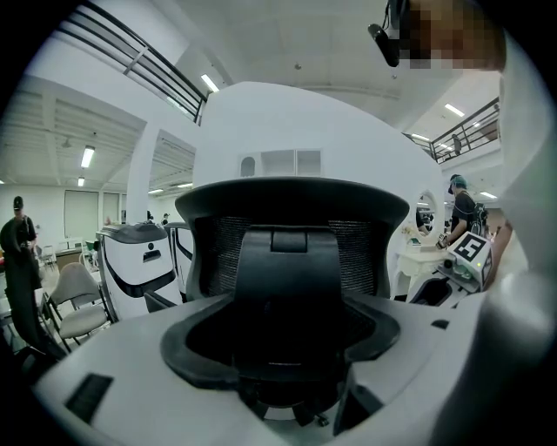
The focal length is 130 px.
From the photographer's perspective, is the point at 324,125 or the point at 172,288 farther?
the point at 324,125

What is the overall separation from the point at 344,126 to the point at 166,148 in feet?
10.71

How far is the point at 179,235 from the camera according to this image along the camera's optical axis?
1.26 m

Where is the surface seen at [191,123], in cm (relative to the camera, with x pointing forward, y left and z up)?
(166.3, 152.5, 172.4)

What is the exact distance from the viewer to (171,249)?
4.058 feet

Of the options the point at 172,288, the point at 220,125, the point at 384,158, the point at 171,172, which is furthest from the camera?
the point at 171,172

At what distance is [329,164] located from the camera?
1429 millimetres

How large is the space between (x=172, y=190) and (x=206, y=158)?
3982mm

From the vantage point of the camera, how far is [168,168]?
2.95m

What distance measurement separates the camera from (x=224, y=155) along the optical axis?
68.22 inches

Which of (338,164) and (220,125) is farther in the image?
(220,125)

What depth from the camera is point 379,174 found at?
1.33 m

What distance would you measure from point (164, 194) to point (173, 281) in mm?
5716

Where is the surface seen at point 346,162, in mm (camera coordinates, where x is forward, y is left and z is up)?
(1392, -802, 735)

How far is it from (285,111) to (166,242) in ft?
6.91

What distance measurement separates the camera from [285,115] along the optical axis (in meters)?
1.50

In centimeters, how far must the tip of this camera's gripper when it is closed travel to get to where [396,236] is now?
191.3

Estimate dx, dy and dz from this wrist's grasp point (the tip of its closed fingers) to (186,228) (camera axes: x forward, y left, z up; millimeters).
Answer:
(1176, 1050, -4)

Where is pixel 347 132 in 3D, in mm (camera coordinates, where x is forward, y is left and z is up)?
(1375, -868, 1166)

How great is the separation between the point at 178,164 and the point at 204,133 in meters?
1.73

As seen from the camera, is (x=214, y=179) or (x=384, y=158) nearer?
(x=384, y=158)

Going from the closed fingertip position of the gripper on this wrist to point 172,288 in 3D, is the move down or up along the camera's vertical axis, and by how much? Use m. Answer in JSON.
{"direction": "down", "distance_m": 0.535}

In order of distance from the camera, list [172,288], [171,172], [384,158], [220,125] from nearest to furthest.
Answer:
1. [172,288]
2. [384,158]
3. [220,125]
4. [171,172]

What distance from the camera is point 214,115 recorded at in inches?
71.14

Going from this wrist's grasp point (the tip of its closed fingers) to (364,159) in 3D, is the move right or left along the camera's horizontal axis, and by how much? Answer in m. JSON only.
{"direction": "right", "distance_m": 1.026}

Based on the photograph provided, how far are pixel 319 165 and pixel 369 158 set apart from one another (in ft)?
2.17

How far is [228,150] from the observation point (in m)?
1.71
